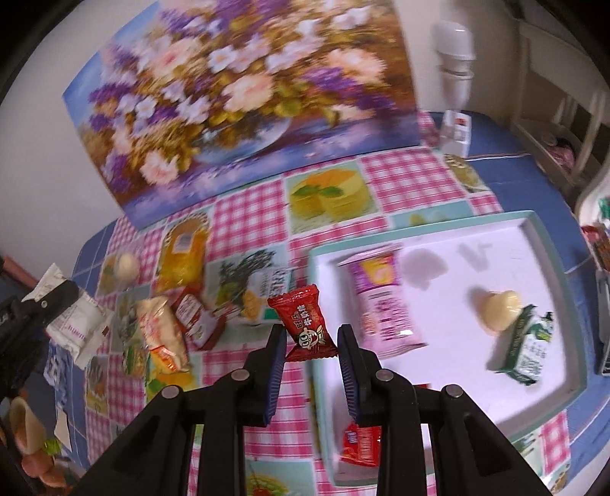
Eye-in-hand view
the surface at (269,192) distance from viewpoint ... 342 mm.
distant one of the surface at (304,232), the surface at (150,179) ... The surface at (150,179).
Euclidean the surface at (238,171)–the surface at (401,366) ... 357 mm.
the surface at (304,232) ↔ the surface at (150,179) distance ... 315 mm.
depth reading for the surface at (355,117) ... 289 mm.
